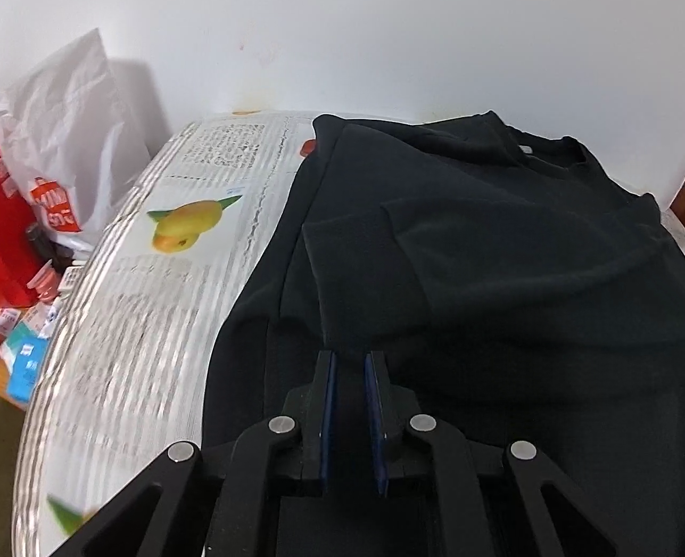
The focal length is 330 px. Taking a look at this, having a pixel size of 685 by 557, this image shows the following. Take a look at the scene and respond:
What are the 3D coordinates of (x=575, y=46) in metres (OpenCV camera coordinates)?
(0.316, -0.318, 0.275)

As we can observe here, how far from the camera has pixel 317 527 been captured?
0.124 metres

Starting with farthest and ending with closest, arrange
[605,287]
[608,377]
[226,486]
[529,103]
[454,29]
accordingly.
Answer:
1. [529,103]
2. [454,29]
3. [605,287]
4. [608,377]
5. [226,486]

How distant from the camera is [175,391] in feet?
0.519

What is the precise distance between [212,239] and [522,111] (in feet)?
1.393

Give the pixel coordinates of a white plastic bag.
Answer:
[72, 137]

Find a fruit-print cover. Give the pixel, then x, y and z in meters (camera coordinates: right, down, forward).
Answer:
(168, 291), at (-0.117, 0.009, 0.198)

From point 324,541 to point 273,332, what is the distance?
113 millimetres

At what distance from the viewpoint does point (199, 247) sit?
223 mm

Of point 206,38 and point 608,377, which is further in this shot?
point 206,38

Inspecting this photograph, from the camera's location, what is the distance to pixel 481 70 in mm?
331

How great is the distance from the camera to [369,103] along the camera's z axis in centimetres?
37.9

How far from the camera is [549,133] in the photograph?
0.380 metres

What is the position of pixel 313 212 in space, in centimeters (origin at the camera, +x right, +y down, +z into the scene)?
(-2.1, -4.7, 22.9)

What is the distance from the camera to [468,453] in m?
0.064

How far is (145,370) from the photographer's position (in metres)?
0.163

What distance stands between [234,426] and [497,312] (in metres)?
0.159

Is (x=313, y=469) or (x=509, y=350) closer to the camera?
(x=313, y=469)

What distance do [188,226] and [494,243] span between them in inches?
9.21
